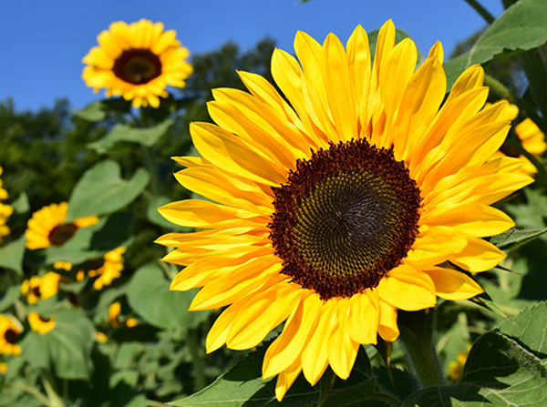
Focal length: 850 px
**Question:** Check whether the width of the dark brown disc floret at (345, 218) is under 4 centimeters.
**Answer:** Nope.

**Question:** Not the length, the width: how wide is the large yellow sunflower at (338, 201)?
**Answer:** 20.0 centimeters.

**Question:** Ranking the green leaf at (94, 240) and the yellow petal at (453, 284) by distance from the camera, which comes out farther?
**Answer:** The green leaf.

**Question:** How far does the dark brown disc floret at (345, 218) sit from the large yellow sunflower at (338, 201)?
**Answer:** 1.4 centimeters.

